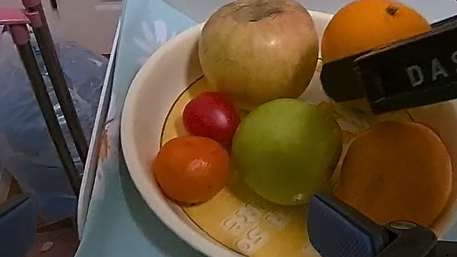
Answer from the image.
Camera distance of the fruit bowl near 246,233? 23.2 cm
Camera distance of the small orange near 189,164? 22.8 cm
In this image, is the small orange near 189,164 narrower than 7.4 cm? yes
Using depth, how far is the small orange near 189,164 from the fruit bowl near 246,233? 4.7 cm
